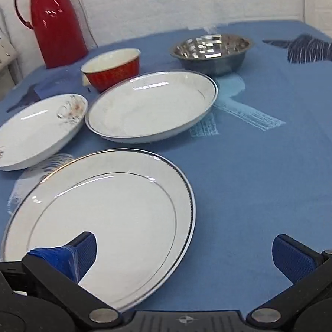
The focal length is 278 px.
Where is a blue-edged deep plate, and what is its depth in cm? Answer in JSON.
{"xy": [153, 105], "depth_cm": 39.1}
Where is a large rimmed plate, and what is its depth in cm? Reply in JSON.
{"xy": [106, 219], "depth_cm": 24.0}
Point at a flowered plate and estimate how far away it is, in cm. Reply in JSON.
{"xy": [37, 131], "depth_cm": 40.6}
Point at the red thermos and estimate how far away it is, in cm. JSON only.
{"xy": [49, 18], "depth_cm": 62.8}
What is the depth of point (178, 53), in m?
0.463
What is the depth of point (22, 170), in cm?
33.9
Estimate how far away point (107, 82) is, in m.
0.438
